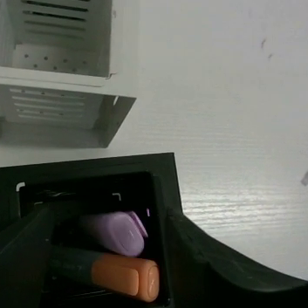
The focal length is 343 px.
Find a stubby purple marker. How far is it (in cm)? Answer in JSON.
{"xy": [116, 232], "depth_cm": 19.8}
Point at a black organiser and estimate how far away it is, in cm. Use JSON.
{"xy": [83, 173], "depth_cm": 19.1}
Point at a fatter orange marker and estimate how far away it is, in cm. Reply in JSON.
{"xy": [119, 276], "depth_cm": 19.3}
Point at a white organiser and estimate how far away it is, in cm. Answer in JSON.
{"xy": [48, 105], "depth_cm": 24.7}
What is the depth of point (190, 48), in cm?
36.2
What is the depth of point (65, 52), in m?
0.311
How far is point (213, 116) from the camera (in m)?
0.353
